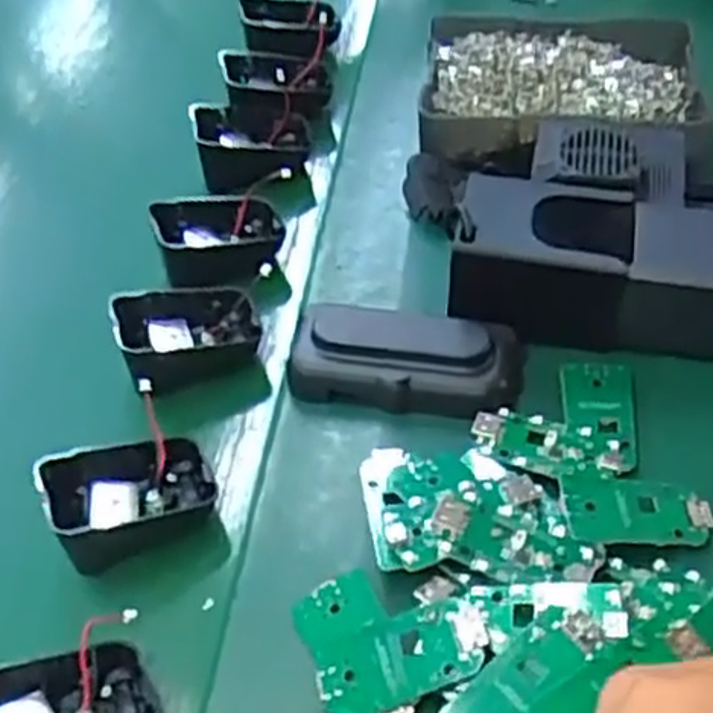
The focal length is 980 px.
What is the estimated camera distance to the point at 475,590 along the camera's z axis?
374 millimetres

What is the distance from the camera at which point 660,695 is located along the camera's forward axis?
0.709 feet

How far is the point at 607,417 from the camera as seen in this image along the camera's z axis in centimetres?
44.2

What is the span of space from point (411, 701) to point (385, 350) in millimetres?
160

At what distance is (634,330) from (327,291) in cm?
15.8

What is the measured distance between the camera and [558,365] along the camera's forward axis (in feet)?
1.515

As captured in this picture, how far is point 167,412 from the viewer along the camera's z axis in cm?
48.4

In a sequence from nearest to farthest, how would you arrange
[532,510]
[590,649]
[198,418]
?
[590,649]
[532,510]
[198,418]

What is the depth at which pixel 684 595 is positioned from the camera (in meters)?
0.379

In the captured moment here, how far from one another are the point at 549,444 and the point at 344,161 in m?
0.258

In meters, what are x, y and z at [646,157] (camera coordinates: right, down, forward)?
(0.153, -0.105, 0.511)

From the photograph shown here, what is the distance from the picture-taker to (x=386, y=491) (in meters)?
0.418

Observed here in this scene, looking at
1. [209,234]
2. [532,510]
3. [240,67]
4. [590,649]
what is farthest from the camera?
[240,67]

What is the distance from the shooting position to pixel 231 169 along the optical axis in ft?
1.935

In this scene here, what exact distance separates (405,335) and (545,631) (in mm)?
159

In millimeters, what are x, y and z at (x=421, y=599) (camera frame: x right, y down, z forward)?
(26, 94, 380)

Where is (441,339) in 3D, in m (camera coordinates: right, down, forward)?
(0.039, -0.008, 0.452)

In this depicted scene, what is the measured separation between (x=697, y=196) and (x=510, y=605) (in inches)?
10.06

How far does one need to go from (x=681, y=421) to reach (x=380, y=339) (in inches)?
5.63

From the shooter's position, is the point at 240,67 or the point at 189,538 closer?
the point at 189,538

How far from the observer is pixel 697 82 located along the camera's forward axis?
57.8 cm

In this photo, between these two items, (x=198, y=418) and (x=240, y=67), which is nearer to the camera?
(x=198, y=418)

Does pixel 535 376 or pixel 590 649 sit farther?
pixel 535 376
